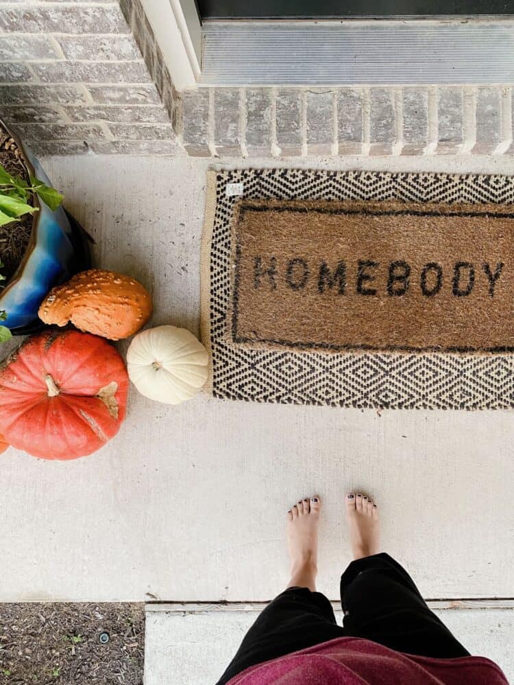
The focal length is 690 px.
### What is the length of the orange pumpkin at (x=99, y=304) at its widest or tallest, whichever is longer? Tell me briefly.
around 0.8ft

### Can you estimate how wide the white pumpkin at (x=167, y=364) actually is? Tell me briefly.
0.6ft

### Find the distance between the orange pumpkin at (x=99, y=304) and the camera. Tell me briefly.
Approximately 5.0ft.

